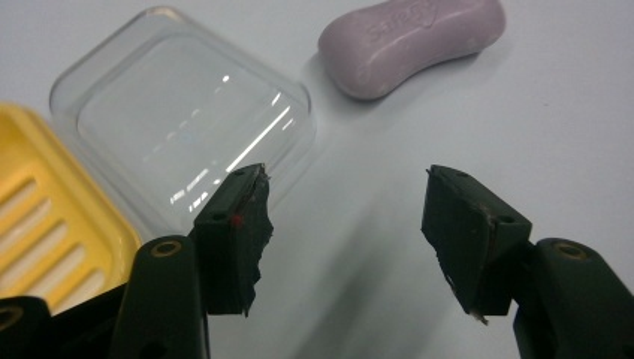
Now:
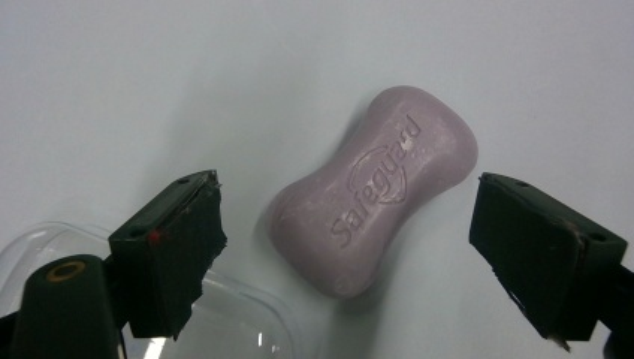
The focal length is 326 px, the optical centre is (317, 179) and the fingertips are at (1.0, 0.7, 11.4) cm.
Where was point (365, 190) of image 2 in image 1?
[401, 14]
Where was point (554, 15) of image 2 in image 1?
out of view
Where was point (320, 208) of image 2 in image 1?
[364, 17]
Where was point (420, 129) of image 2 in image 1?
out of view
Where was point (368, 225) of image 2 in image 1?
[398, 38]
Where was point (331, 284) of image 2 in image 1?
[354, 71]
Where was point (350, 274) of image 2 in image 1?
[371, 64]
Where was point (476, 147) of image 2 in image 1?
[504, 16]
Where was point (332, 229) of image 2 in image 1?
[368, 30]
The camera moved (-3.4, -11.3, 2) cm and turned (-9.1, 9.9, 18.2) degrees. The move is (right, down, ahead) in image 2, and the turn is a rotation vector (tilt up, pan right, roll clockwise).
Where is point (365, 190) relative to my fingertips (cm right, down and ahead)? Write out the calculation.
Same point in image 1: (401, 14)
Lens distortion: small
Without the rotation = (401, 14) rotated by (9.1, -9.9, -18.2) degrees = (281, -64)
Disparity in y = -64 − 190 = -254 px
Pixels from centre = -64 − 179 = -243 px
Depth = (focal length × move down − pixels from centre × move ahead) ÷ disparity = (326 × (-11.3) − (-243) × 2) ÷ (-254) = (-3683.8 − (-486)) ÷ (-254) = -3197.8 ÷ (-254) = 12.6 cm
Right of the camera = (x − centre x) × depth ÷ focal length = (365 − 317) × 12.6 ÷ 326 = 1.9 cm
Down from the camera = (y − centre y) × depth ÷ focal length = (190 − 179) × 12.6 ÷ 326 = 0.4 cm
From the fingertips = (right, down, depth) − fingertips = (1.9, 0.4, 12.6) − (1.0, 0.7, 11.4) = (0.9, -0.3, 1.2) cm
Between the fingers? maybe
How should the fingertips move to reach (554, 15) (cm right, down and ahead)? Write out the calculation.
Same point in image 1: out of view, so can't triangulate
Depth ≈ 17.1 cm
Right of the camera ≈ 12.6 cm
Down from the camera ≈ -8.7 cm
From the fingertips = (right, down, depth) − fingertips = (12.6, -8.7, 17.1) − (1.0, 0.7, 11.4) = (11.6, -9.4, 5.7) cm
Between the fingers? no
